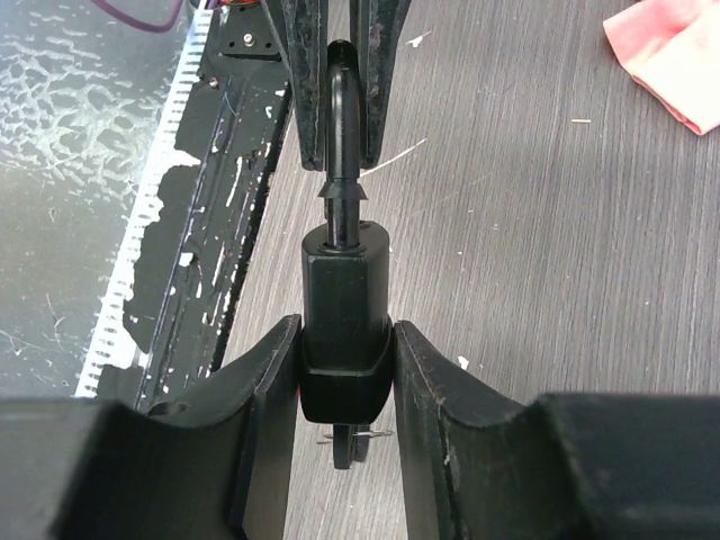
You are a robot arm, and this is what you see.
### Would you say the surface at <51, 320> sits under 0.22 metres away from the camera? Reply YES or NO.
NO

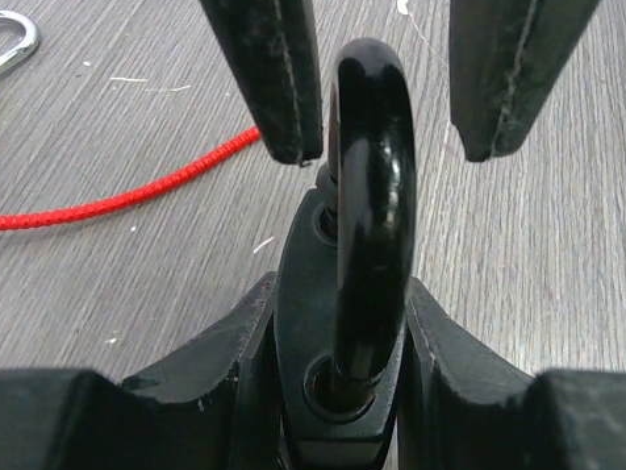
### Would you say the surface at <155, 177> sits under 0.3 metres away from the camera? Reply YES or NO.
YES

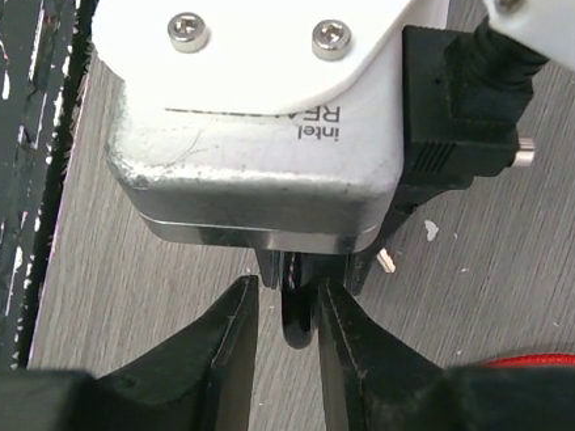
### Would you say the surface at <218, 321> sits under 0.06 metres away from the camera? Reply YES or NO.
NO

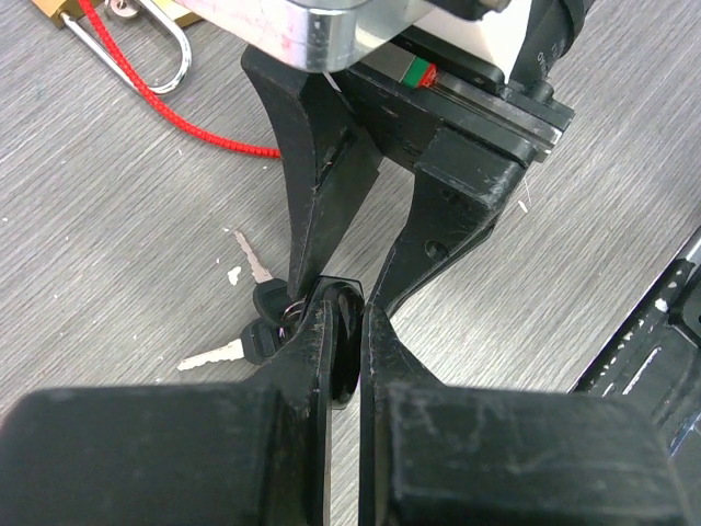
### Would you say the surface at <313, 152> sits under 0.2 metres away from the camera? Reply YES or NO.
YES

